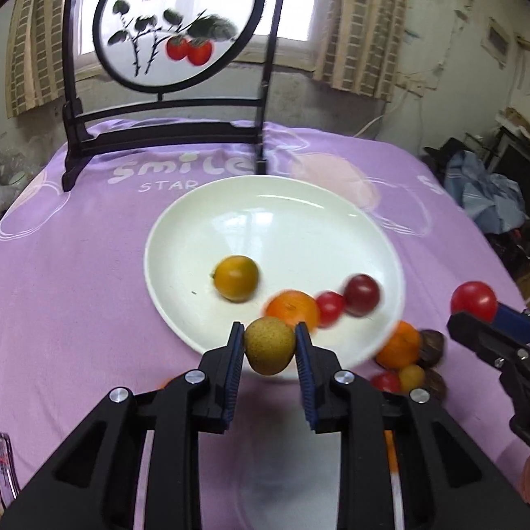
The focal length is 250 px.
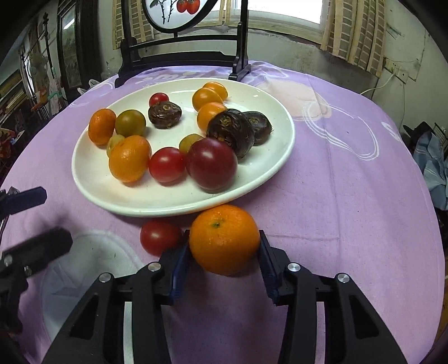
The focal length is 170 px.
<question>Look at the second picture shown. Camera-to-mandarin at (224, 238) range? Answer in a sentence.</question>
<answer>The distance between the lens and the mandarin at (224, 238) is 9.0 cm.</answer>
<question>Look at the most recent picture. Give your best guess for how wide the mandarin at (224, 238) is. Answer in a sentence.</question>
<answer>The true width of the mandarin at (224, 238) is 4.2 cm.</answer>
